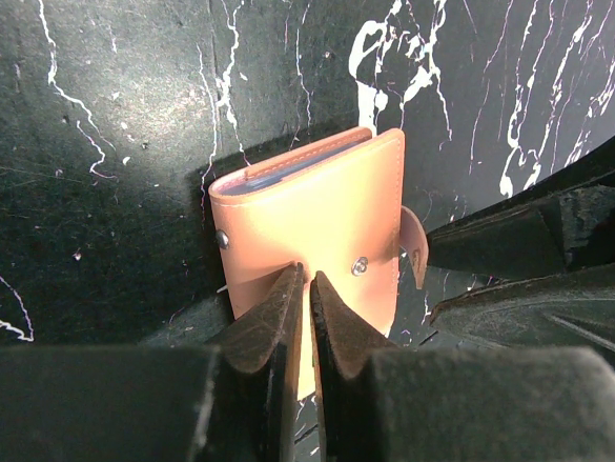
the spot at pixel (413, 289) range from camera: 26 cm
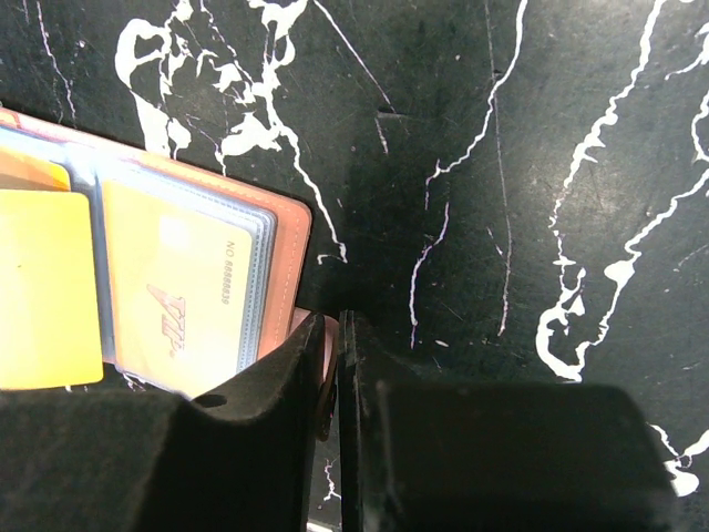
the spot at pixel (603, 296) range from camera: 13 cm
